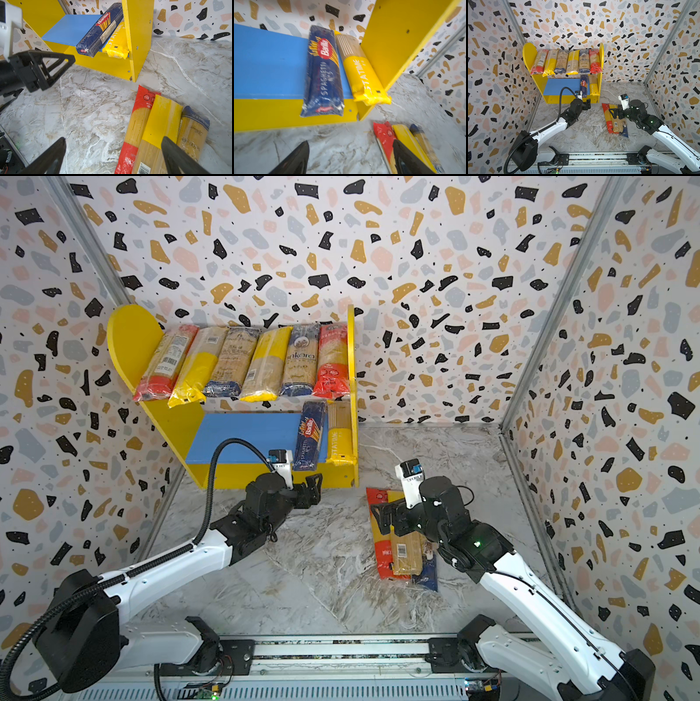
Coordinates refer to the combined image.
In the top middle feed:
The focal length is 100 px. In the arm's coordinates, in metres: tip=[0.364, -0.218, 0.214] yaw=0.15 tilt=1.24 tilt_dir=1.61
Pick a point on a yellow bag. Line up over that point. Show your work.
Yellow bag: at (363, 75)
Spot straight below the gripper: (325, 173)
Offset right in the image ≈ 0.035 m
Offset up in the image ≈ 0.137 m
Image right, in the arm's axes = (cos(yaw), sin(yaw)) = (cos(0.15), sin(0.15)) = (0.989, 0.149)
Image up, in the arm's axes = (-sin(yaw), cos(yaw)) = (-0.149, 0.989)
Move = offset right · image right + offset up · image up = 0.035 · (0.989, 0.149) + 0.137 · (-0.149, 0.989) = (0.014, 0.141) m
Goal = tip + move = (0.364, -0.218) + (0.014, 0.141) = (0.378, -0.077) m
Distance to move = √(0.014² + 0.141²) = 0.142 m
Already lined up (within 0.02 m)? 0.142 ≥ 0.02, so no
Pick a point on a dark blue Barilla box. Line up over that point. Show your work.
Dark blue Barilla box: at (323, 72)
Spot straight below the gripper: (325, 173)
Offset right in the image ≈ -0.045 m
Offset up in the image ≈ 0.110 m
Image right, in the arm's axes = (cos(yaw), sin(yaw)) = (cos(0.15), sin(0.15)) = (0.989, 0.149)
Image up, in the arm's axes = (-sin(yaw), cos(yaw)) = (-0.149, 0.989)
Move = offset right · image right + offset up · image up = -0.045 · (0.989, 0.149) + 0.110 · (-0.149, 0.989) = (-0.061, 0.102) m
Goal = tip + move = (0.364, -0.218) + (-0.061, 0.102) = (0.303, -0.116) m
Distance to move = √((-0.061)² + 0.102²) = 0.119 m
Already lined up (within 0.02 m)? 0.119 ≥ 0.02, so no
